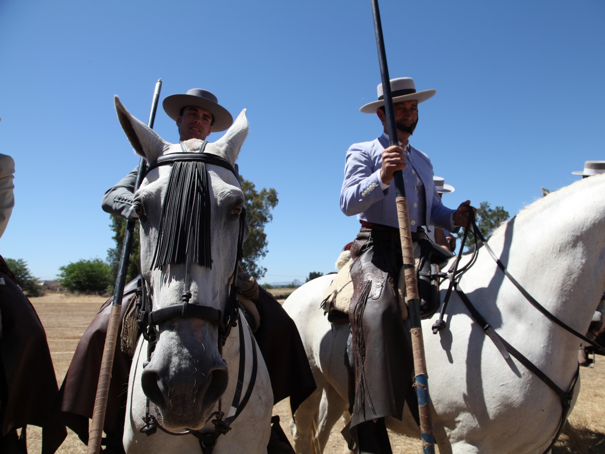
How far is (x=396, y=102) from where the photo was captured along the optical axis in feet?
11.5

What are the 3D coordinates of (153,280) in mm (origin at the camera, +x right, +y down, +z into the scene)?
(-675, 244, 1906)

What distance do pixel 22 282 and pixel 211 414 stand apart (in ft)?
178

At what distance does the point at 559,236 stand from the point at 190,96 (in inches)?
132

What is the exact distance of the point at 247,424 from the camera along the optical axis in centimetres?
244

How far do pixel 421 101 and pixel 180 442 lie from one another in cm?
321

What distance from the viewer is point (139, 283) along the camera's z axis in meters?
2.73

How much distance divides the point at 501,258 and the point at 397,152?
1.09 m

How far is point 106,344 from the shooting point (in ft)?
8.27

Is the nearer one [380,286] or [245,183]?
[380,286]

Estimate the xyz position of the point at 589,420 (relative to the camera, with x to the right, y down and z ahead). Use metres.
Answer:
(4.45, 3.00, 6.28)

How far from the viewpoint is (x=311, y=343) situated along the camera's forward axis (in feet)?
13.8

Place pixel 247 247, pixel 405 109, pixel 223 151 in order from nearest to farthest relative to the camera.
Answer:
1. pixel 223 151
2. pixel 405 109
3. pixel 247 247

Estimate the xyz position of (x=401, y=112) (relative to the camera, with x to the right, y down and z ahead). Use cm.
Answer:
(85, -98, 353)

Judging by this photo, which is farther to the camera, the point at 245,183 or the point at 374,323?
the point at 245,183

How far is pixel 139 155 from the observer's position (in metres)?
2.50

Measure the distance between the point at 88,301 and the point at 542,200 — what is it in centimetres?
4541

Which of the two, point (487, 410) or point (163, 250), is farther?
point (487, 410)

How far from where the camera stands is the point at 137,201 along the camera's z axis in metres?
2.06

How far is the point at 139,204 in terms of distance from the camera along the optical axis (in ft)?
6.77

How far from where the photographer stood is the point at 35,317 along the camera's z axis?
3.40m

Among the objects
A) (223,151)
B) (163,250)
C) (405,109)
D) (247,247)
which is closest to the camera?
(163,250)

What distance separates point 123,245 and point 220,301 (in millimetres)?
1213
